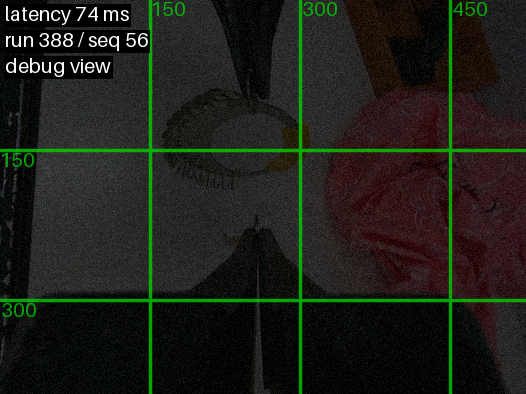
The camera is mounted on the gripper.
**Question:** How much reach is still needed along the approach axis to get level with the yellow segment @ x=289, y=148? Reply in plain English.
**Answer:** I'd say 3.0 inches.

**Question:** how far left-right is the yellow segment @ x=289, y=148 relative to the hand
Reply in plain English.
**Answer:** 0.8 inches to the right.

